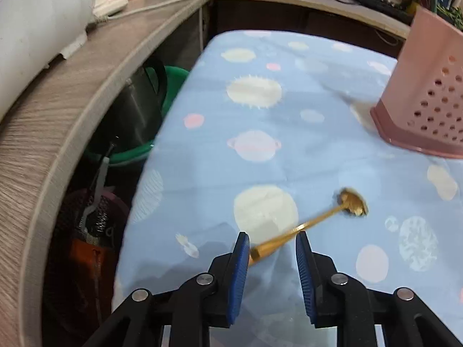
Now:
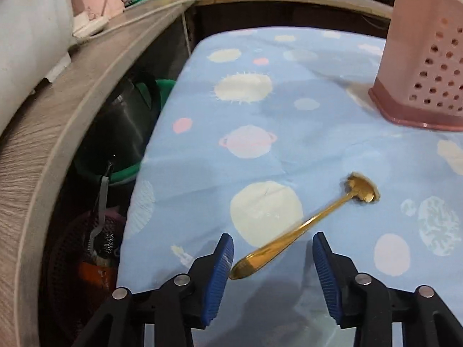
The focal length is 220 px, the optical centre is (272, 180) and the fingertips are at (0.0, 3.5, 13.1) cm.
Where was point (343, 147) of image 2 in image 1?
[341, 161]
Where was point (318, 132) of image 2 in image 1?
[320, 145]
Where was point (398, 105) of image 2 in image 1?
[396, 128]
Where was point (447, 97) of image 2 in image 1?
[443, 127]
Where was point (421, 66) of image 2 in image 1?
[423, 96]
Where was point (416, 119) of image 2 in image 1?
[411, 143]
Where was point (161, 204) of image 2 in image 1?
[168, 194]
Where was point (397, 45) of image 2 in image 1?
[403, 75]
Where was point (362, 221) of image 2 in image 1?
[349, 232]
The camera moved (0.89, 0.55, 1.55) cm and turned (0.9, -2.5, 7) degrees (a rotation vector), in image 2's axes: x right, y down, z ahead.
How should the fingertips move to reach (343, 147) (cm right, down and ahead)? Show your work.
In image 1: (341, 161)
Lens distortion: small
Without the rotation = (341, 161) rotated by (-0.9, 2.5, -7) degrees = (349, 155)
Shift in y = 155 - 147 = 8 px, too small to triangulate
Depth by eye ~ 17.2 cm
Right of the camera ~ 5.8 cm
Down from the camera ~ -2.7 cm
From the fingertips = (right, down, depth) - fingertips = (5.8, -2.7, 17.2) - (0.0, 3.5, 13.1) = (5.8, -6.2, 4.1) cm
Between the fingers? no
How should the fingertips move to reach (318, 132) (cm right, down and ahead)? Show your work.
In image 1: (320, 145)
Lens distortion: small
Without the rotation = (320, 145) rotated by (-0.9, 2.5, -7) degrees = (326, 142)
Shift in y = 142 - 132 = 10 px
Pixels from centre = 142 - 180 = -38 px
Depth = (focal length * move down - pixels from centre * move ahead) / shift = (220 * 0.55 - (-38) * 1.55) / 10 = (121 - (-58.9)) / 10 = 179.9 / 10 = 18.0 cm
Right of the camera ~ 4.0 cm
Down from the camera ~ -4.0 cm
From the fingertips = (right, down, depth) - fingertips = (4.0, -4.0, 18.0) - (0.0, 3.5, 13.1) = (4.0, -7.5, 4.9) cm
Between the fingers? no
